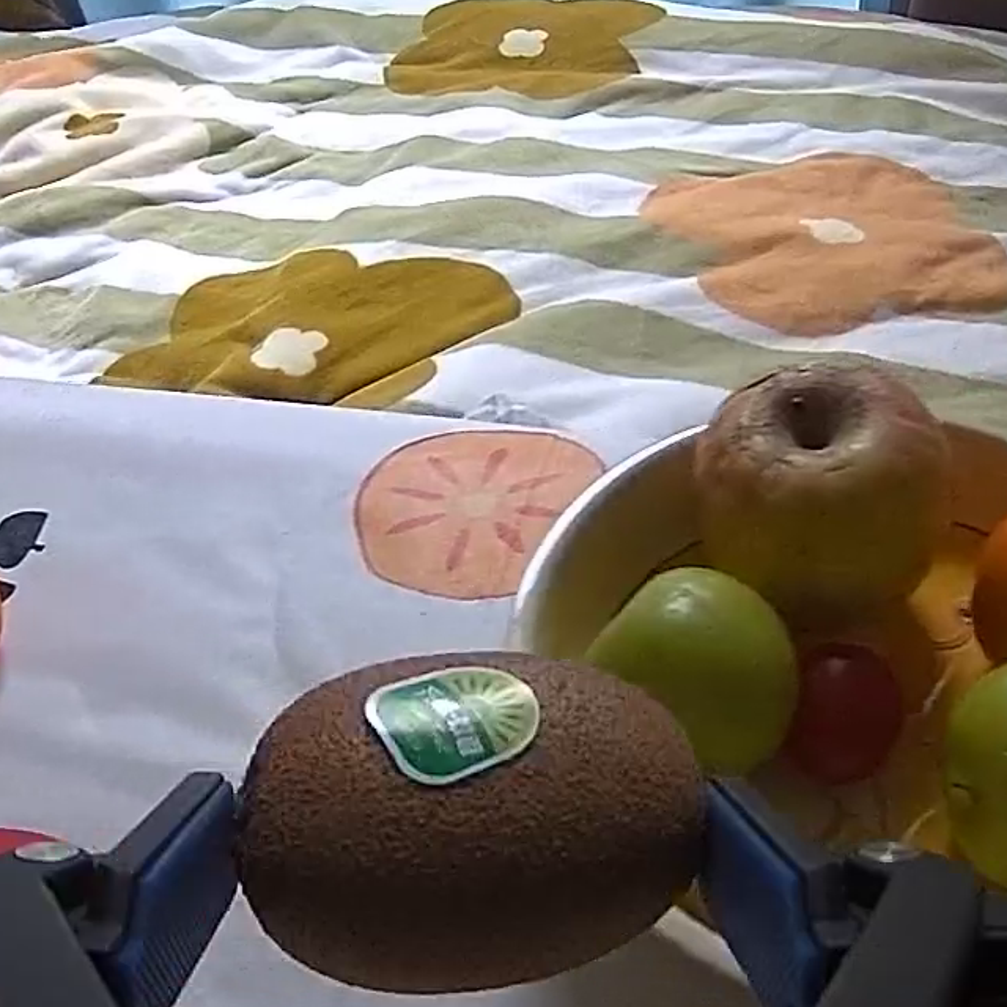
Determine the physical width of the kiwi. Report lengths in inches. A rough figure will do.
2 inches
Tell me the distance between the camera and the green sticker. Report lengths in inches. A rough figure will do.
5 inches
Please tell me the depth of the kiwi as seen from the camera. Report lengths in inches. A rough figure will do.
5 inches
